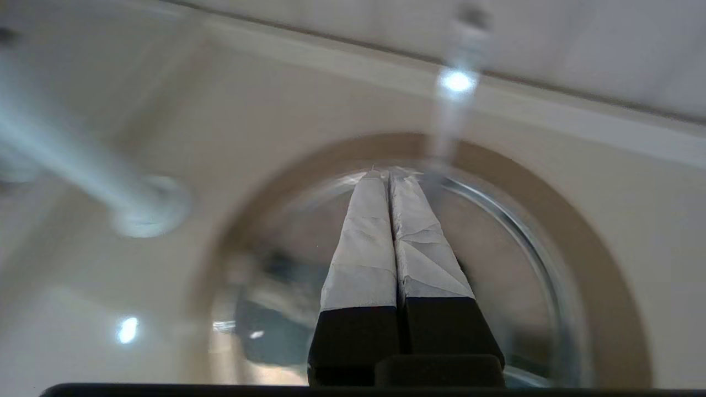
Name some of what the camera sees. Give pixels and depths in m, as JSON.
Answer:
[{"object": "upright utensil handle", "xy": [452, 111], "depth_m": 0.335}, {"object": "lid", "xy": [496, 248], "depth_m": 0.271}]

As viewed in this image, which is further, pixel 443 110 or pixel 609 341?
pixel 443 110

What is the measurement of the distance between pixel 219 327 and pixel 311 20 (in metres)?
0.30

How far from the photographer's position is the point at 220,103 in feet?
1.18

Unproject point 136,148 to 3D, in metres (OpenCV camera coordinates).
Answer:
(-0.205, -0.052, 0.337)

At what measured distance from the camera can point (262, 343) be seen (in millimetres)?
253

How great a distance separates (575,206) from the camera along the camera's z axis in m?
0.28

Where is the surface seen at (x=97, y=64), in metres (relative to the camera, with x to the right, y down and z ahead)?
(-0.282, -0.154, 0.392)

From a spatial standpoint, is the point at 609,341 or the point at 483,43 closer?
the point at 609,341

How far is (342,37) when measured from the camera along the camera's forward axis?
35.9 cm

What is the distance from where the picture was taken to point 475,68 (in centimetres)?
32.9

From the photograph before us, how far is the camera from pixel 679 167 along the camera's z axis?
28.5 centimetres

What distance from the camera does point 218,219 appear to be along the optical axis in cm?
30.0

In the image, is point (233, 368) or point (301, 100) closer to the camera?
point (233, 368)

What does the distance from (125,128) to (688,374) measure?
0.47 metres

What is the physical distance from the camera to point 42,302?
279mm

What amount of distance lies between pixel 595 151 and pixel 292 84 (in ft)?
0.94

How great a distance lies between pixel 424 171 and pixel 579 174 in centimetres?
12.7
